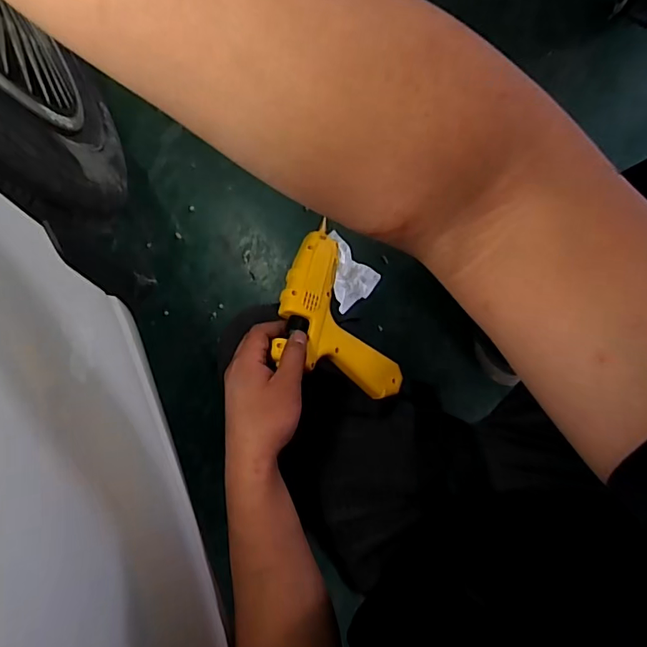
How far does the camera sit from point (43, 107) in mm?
504

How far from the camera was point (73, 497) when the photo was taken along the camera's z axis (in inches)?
11.18

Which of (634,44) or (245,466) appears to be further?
(634,44)

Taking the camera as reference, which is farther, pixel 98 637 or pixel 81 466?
pixel 81 466

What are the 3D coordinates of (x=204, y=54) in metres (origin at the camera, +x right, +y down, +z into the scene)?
(-0.044, -0.099, 0.176)

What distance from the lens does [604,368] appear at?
0.546ft

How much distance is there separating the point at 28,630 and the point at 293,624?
0.232m

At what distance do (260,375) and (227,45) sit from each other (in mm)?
309

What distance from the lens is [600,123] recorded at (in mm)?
814

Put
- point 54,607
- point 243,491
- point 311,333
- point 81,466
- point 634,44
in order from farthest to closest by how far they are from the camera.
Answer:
point 634,44 → point 311,333 → point 243,491 → point 81,466 → point 54,607

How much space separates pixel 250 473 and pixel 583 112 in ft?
2.652

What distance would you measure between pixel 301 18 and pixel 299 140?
0.041 m

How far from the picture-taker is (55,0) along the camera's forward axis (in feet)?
0.567

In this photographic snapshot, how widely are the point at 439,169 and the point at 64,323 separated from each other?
10.67 inches

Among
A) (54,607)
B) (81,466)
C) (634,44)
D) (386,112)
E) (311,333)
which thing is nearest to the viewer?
(386,112)

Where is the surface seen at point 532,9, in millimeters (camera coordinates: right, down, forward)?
(358, -538, 818)

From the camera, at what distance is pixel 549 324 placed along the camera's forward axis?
183mm

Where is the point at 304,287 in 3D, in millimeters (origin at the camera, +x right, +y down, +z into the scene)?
(-20, -38, 502)

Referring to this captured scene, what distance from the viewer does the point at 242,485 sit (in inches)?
16.76

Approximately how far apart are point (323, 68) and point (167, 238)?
0.698m

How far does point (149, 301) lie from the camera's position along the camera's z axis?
819mm

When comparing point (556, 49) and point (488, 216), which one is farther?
point (556, 49)

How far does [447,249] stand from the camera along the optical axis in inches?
8.53
